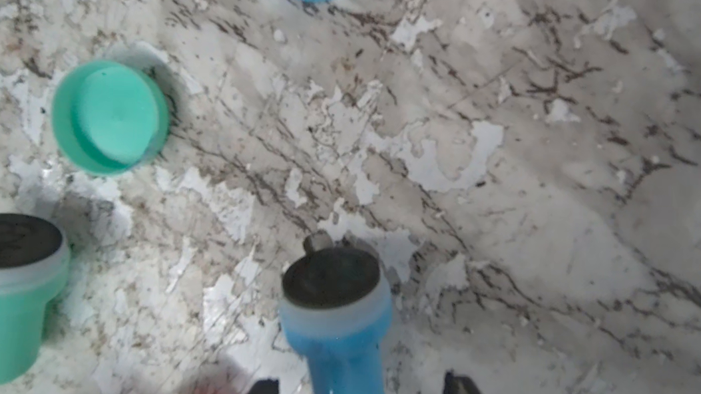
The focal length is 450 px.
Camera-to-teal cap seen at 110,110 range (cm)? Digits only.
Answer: 11.6
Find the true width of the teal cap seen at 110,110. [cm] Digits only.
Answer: 2.9
